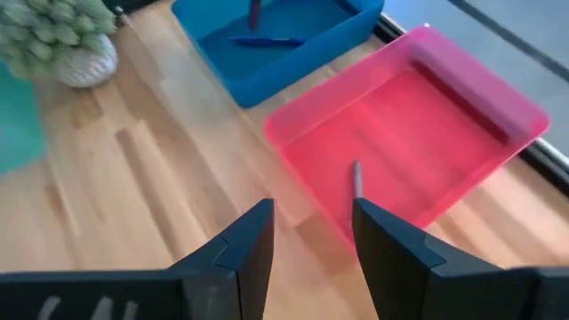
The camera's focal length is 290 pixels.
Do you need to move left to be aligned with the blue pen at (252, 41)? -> Yes
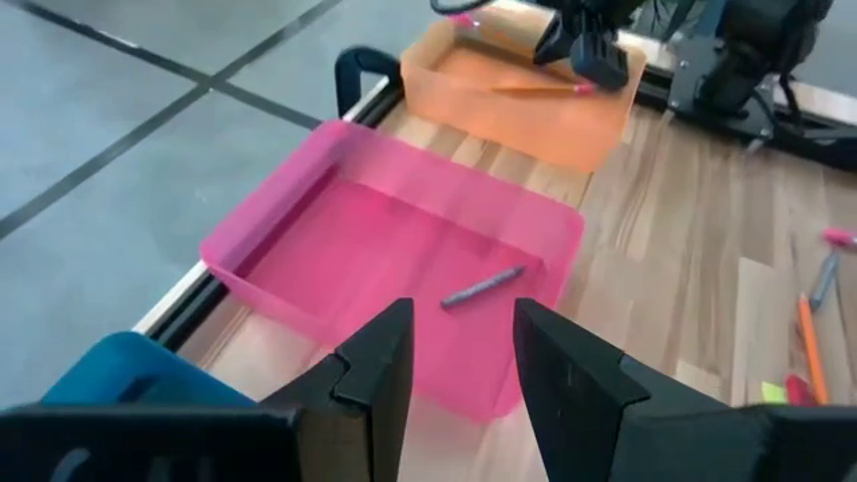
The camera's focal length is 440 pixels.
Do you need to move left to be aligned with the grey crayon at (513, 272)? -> No
